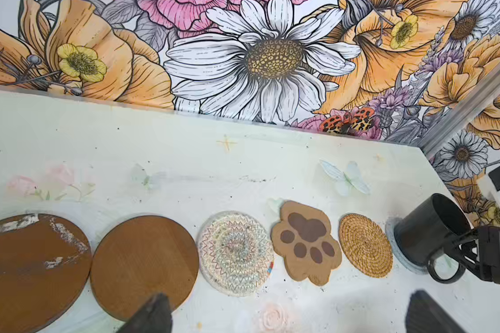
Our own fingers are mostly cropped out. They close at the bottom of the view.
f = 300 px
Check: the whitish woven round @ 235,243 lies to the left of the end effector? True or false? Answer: True.
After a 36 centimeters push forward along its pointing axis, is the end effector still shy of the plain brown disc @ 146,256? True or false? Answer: False.
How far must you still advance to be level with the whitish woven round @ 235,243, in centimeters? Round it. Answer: 24 centimeters.
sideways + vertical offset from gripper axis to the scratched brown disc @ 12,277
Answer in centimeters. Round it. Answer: Left by 25 centimeters, down by 14 centimeters.
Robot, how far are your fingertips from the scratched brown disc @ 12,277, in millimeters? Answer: 314 millimeters.
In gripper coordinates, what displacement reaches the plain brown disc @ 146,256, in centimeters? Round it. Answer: Left by 16 centimeters, down by 17 centimeters, forward by 18 centimeters.
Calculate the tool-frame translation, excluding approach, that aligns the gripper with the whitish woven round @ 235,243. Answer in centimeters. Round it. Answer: Left by 7 centimeters, down by 21 centimeters.
